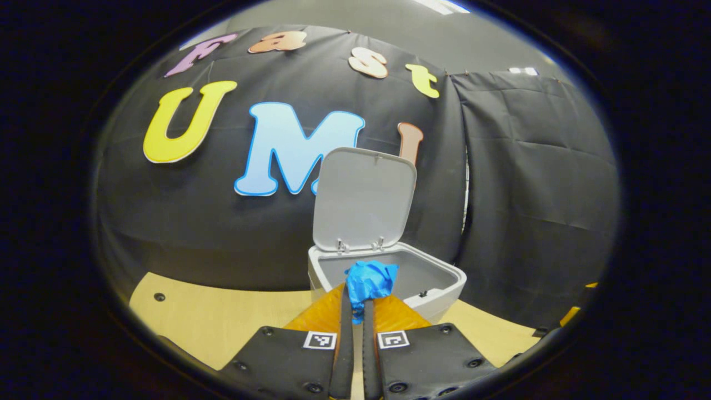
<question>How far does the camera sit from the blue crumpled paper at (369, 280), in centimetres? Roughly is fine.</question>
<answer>~12cm</answer>
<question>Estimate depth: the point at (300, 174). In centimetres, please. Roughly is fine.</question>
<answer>~51cm</answer>
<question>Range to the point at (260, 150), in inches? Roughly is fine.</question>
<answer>~17in</answer>
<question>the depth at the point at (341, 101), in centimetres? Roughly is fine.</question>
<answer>~52cm</answer>
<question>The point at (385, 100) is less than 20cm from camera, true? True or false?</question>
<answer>false</answer>
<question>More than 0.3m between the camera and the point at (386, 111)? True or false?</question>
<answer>true</answer>
